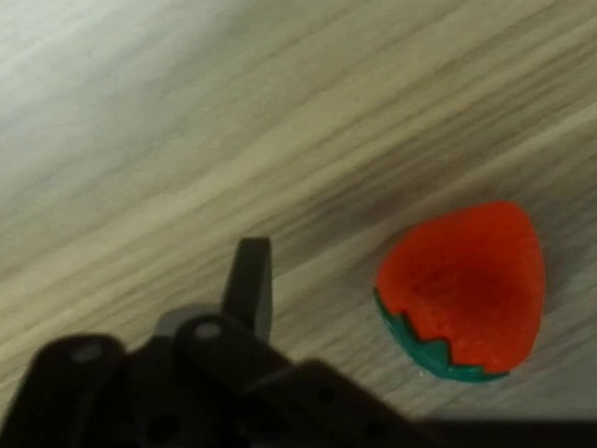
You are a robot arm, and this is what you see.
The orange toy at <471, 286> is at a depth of 17.0 centimetres.
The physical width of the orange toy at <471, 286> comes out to 4.5 centimetres.
